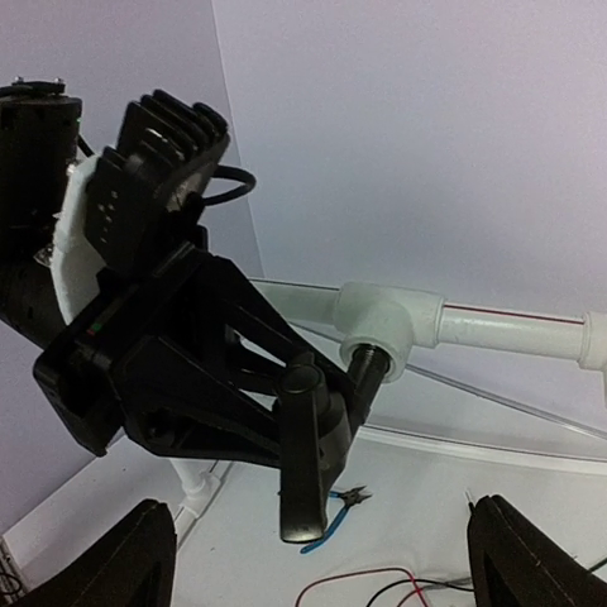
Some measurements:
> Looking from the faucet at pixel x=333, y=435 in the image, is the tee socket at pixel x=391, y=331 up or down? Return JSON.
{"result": "up"}
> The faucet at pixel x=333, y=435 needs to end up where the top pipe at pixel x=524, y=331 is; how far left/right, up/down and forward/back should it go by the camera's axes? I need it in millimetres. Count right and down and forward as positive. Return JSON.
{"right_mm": 109, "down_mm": -34, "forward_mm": 67}
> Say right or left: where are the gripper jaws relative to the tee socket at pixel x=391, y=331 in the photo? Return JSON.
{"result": "left"}
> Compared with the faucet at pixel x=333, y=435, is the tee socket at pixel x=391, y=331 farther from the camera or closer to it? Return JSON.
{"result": "farther"}
